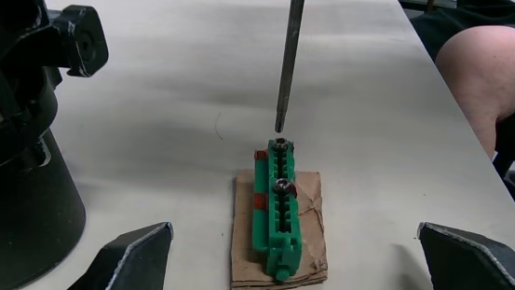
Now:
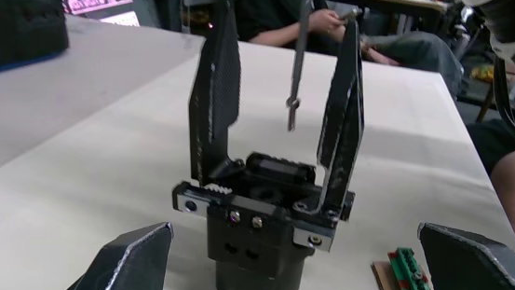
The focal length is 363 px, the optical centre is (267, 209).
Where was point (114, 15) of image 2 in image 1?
out of view
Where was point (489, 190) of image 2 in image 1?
[421, 54]
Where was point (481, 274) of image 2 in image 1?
on the gripper
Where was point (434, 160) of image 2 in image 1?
[347, 27]
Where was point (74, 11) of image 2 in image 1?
out of view
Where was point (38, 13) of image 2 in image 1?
out of view
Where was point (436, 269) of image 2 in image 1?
on the gripper
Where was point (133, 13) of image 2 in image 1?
out of view
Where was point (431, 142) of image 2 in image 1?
[345, 8]
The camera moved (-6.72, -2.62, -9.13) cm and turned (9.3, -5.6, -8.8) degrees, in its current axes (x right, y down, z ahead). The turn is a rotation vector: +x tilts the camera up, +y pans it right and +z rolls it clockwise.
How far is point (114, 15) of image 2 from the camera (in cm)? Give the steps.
Same point in image 1: out of view, so can't triangulate
Depth ≈ 87.0 cm
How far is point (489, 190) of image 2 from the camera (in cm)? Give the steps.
Same point in image 1: (421, 54)
Lens distortion: small
Corrected for the turn = (421, 54) rotated by (-9.3, 5.6, 8.8) degrees = (474, 141)
Parallax in y = 141 - 190 = -49 px
Pixels from centre = 141 - 209 = -68 px
Depth = (focal length * move down - pixels from centre * move ahead) / parallax = (363 * (-2.62) - (-68) * (-9.13)) / (-49) = (-951.06 - 620.84) / (-49) = -1571.9 / (-49) = 32.1 cm
